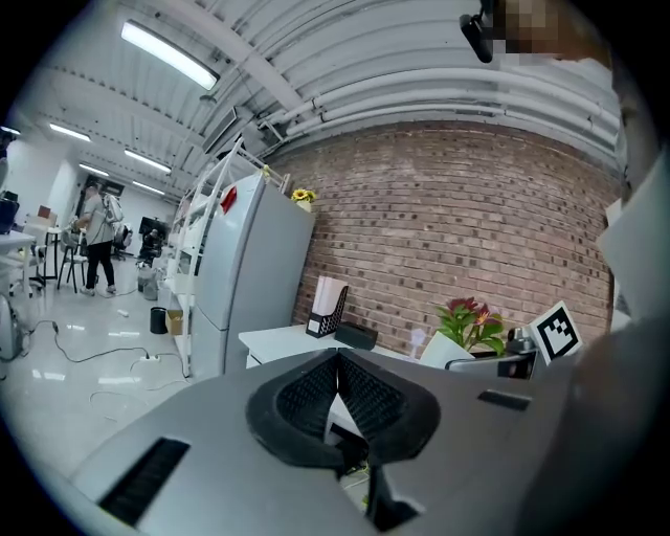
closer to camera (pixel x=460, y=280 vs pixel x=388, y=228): Pixel x=460, y=280
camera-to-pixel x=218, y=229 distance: 85.3 centimeters
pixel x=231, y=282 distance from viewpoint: 70.1 centimeters
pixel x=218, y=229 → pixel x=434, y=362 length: 116.6 centimeters
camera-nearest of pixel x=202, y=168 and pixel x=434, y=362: Pixel x=434, y=362
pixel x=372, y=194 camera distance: 107.9 centimeters
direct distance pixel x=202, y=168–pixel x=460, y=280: 542.8 centimeters
